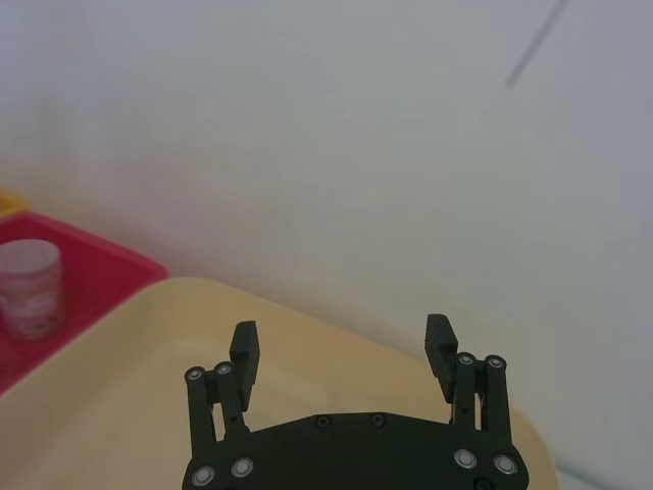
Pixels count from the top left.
<question>What distance separates pixel <568, 474> from pixel <508, 72> (meters)? Number only.</question>
<answer>0.360</answer>
<question>What distance separates pixel <431, 303> from pixel <394, 204> (meters)? Number only.</question>
<answer>0.097</answer>
<question>What distance separates pixel <190, 123> from pixel <489, 387> (meters)? Number only.</question>
<answer>0.341</answer>
